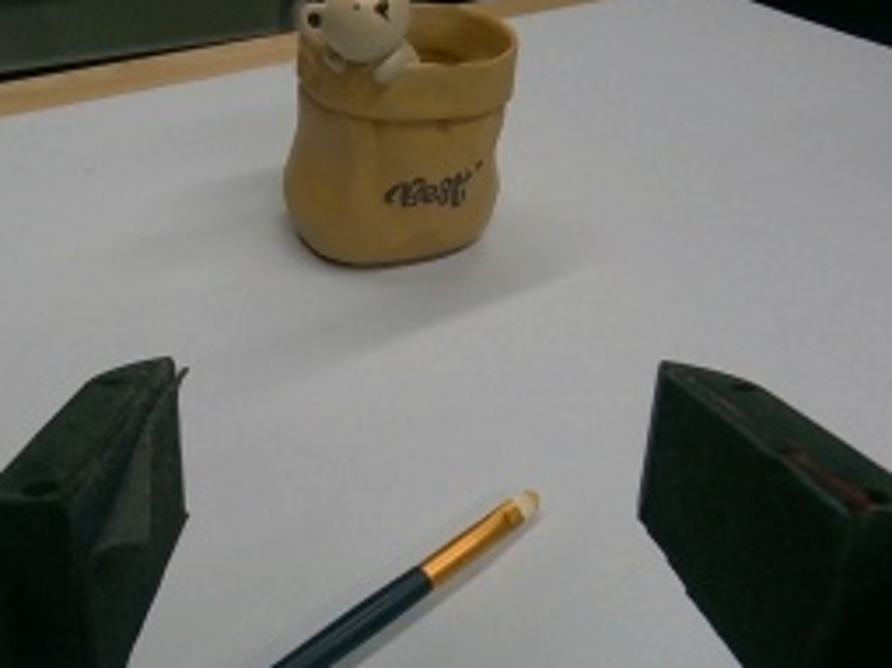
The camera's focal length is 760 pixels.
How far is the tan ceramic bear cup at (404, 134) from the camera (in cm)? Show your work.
Physical size ≈ 7.2 cm
Opposite edges: (297, 123), (495, 145)
Size in pixels = √((495 − 297)² + (145 − 123)²) = 199 px
Distance = focal length × physical size / size in pixels = 760 × 7.2 / 199 = 27.5 cm
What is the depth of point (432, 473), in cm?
22.0
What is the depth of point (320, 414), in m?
0.235
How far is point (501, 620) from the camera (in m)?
0.185
